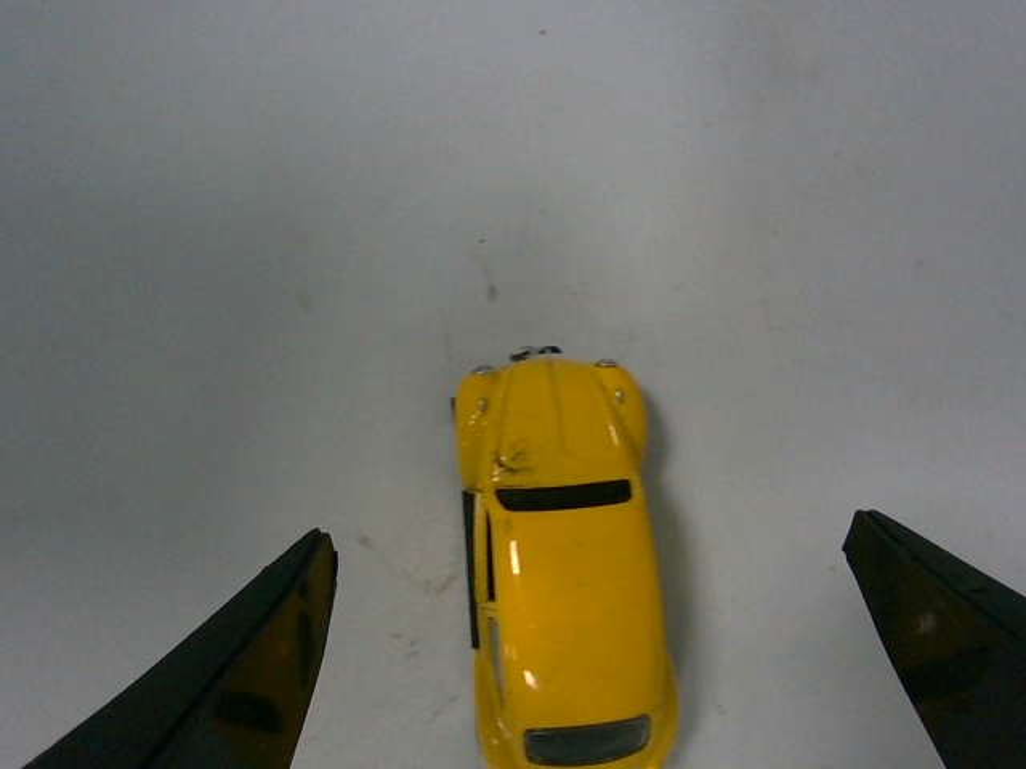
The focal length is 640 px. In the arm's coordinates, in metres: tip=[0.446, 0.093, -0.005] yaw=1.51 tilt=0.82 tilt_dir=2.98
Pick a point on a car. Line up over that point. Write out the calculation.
Car: at (574, 689)
Spot straight below the gripper: (532, 545)
Gap right in the picture ≈ 0.009 m
Gap up in the picture ≈ -0.028 m
Picture right, in the arm's axes = (cos(yaw), sin(yaw)) = (cos(1.51), sin(1.51)) = (0.061, 0.998)
Picture up, in the arm's axes = (-sin(yaw), cos(yaw)) = (-0.998, 0.061)
Move = gap right * picture right + gap up * picture up = 0.009 * (0.061, 0.998) + (-0.028) * (-0.998, 0.061) = (0.028, 0.007) m
New position = tip + move = (0.446, 0.093) + (0.028, 0.007) = (0.474, 0.100) m
Distance to move = sqrt(0.028^2 + 0.007^2) = 0.029 m
Lined up before moving (within 0.02 m)? 0.029 >= 0.02, so no
